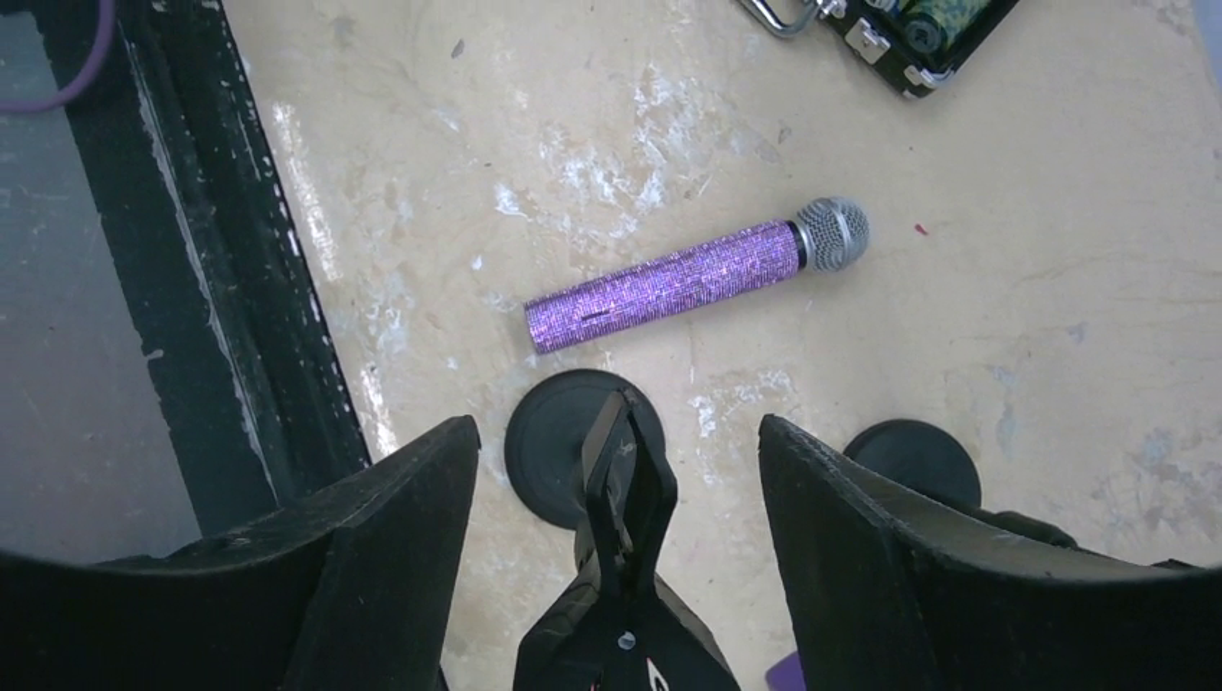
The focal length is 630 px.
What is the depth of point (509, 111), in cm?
43.5
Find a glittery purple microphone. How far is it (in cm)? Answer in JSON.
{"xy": [748, 259], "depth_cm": 40.9}
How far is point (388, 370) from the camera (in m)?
0.423
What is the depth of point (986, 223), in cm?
46.9
